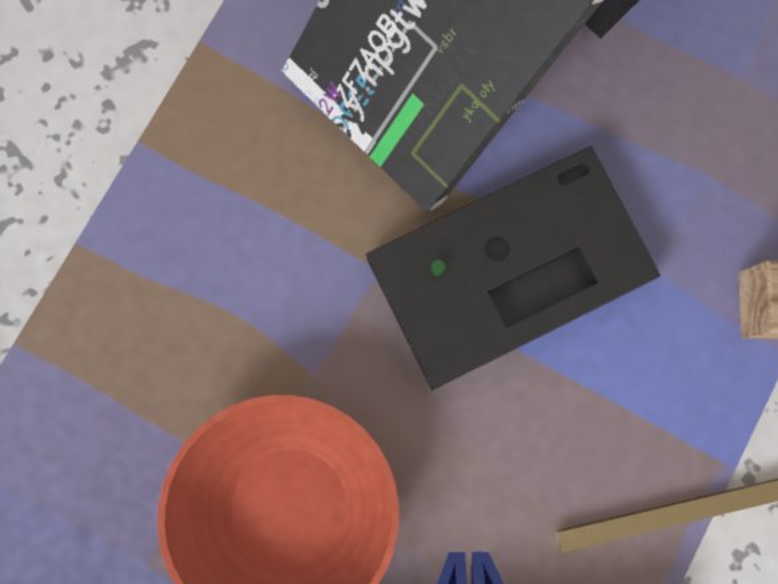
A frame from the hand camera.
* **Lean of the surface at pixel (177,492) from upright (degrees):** 20°
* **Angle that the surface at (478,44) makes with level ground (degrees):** 44°
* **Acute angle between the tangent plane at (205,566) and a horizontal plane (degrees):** 58°
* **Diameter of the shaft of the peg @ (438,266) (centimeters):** 0.6 cm
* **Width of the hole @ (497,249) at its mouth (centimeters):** 1.2 cm
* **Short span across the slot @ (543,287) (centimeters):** 1.9 cm
